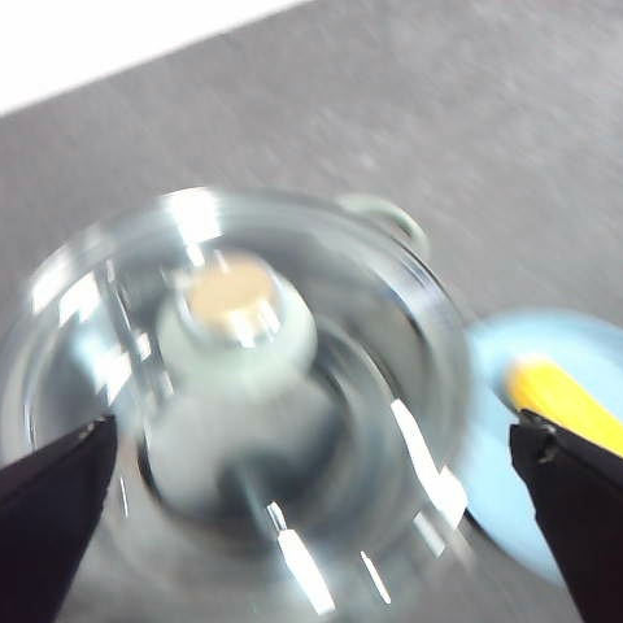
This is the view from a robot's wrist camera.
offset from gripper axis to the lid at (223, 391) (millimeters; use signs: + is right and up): (-43, -59)
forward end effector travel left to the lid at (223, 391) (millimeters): 130
